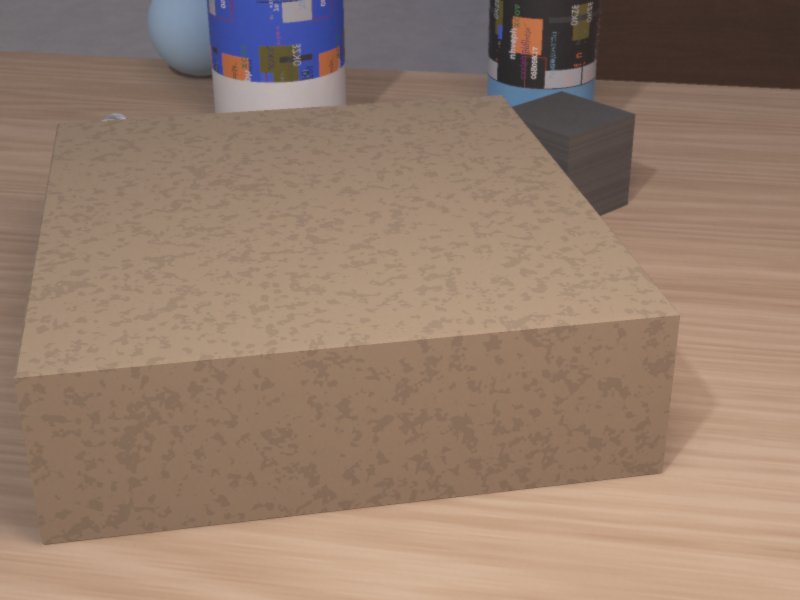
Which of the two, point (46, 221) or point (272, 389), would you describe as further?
point (46, 221)

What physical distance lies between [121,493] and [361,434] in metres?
0.077

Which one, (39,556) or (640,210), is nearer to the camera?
(39,556)

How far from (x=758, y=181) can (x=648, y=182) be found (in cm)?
5.8

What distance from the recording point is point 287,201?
18.81 inches

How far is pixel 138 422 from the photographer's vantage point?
37.9 cm

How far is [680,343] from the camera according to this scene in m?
0.506

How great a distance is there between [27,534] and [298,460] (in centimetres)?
9.0

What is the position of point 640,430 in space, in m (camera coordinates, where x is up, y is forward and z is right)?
(-0.043, 0.415, 0.080)

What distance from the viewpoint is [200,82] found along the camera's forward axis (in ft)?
2.666

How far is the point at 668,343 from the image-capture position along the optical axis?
15.80 inches

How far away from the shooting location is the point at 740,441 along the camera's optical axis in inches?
17.46

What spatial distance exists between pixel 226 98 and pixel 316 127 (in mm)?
163

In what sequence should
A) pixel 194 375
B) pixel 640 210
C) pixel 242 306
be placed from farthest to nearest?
1. pixel 640 210
2. pixel 242 306
3. pixel 194 375

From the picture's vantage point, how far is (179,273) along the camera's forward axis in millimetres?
423

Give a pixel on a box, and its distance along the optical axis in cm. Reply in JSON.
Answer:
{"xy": [326, 319], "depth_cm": 39.4}

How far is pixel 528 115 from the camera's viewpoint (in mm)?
608

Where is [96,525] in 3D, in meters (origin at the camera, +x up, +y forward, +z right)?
(-0.071, 0.393, -0.095)
